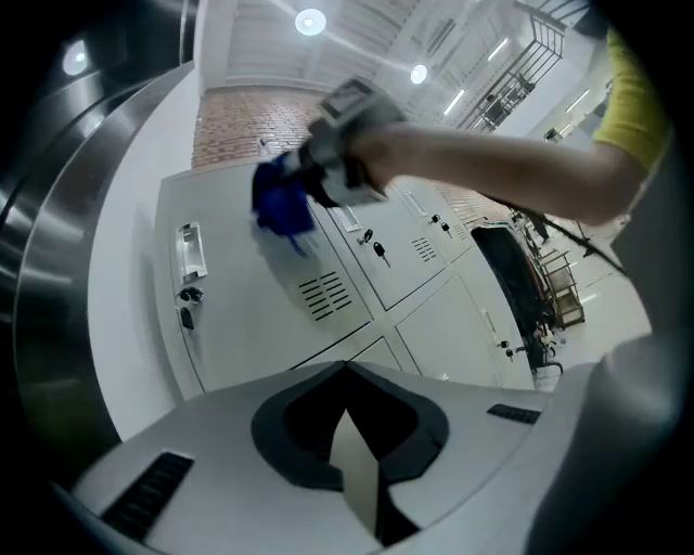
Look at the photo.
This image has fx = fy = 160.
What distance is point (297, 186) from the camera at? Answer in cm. 22.6
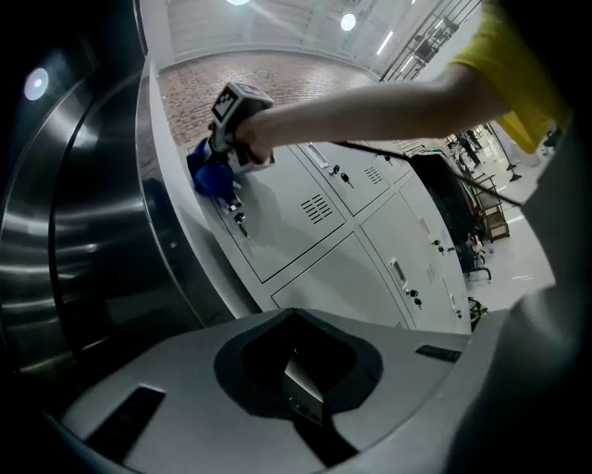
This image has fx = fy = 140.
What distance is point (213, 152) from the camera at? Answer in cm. 24.0
